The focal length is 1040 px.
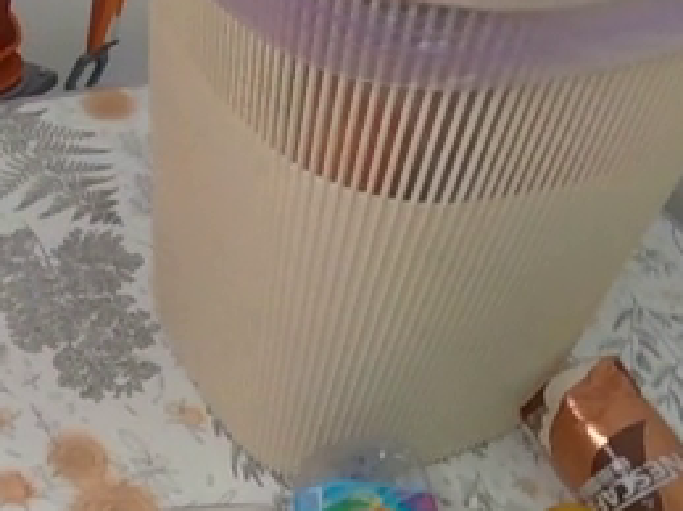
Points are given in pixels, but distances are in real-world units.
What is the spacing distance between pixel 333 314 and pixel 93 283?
0.226m

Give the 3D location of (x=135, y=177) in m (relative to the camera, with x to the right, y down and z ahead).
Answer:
(-0.141, -0.053, 0.709)

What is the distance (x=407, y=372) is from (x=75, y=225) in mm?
279

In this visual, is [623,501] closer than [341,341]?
No

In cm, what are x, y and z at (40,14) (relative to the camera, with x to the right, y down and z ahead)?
(-23.4, -18.8, 80.3)

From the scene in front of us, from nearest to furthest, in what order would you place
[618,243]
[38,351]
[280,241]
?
[280,241] < [618,243] < [38,351]

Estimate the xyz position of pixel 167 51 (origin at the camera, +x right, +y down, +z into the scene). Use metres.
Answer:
(-0.080, -0.093, 0.477)

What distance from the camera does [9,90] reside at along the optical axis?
82.9 centimetres

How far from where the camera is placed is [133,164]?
719 mm

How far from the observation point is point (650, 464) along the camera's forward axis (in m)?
0.516

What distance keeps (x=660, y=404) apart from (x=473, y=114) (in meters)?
0.319

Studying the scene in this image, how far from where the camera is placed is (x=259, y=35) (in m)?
0.393

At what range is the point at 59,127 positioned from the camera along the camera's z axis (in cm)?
73.6

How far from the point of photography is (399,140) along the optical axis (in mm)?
388

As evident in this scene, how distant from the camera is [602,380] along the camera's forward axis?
54.5 centimetres

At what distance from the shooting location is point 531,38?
360 millimetres

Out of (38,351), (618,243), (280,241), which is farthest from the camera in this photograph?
(38,351)

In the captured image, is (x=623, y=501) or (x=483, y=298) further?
(x=623, y=501)

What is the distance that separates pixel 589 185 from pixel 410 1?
12.6 centimetres

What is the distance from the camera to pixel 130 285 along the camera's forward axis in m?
0.626

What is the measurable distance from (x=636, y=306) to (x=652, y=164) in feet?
0.858

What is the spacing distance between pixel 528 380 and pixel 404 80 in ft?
0.749

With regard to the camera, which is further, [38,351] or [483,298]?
[38,351]
